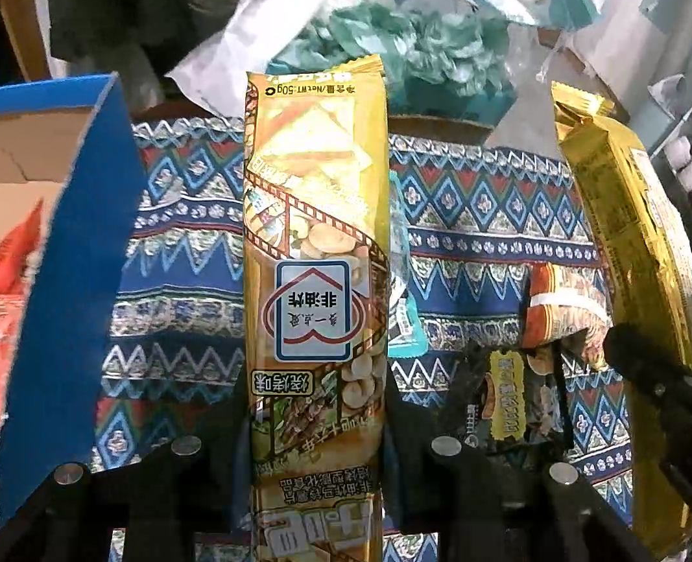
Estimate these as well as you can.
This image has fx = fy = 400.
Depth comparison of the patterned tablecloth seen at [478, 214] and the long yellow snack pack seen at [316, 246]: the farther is the patterned tablecloth.
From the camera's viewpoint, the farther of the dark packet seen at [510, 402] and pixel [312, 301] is the dark packet seen at [510, 402].
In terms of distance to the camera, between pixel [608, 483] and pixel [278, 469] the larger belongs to pixel [608, 483].
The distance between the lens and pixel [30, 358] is 129 mm.
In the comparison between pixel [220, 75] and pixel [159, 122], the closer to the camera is pixel [159, 122].
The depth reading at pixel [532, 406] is 253 mm.
